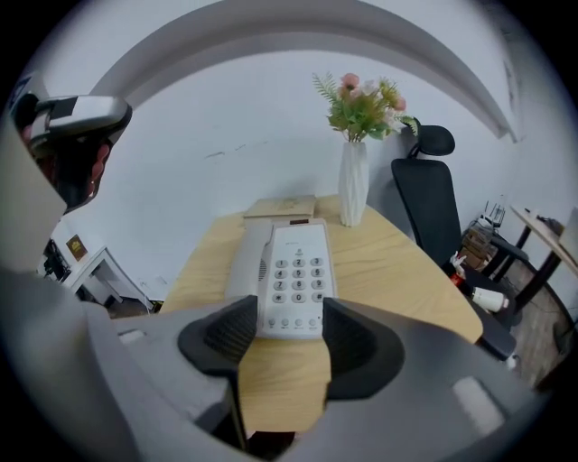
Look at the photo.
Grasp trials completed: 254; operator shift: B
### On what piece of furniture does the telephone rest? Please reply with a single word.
Table

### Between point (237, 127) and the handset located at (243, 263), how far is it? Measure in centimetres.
roughly 48.2 centimetres

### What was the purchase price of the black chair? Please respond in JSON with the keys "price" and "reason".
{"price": null, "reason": "The purchase price cannot be determined from the photo."}

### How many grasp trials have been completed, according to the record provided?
According to the record, 254 grasp trials have been completed.

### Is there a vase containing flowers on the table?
Yes, there is.

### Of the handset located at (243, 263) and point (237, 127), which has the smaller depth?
That would be the handset located at (243, 263).

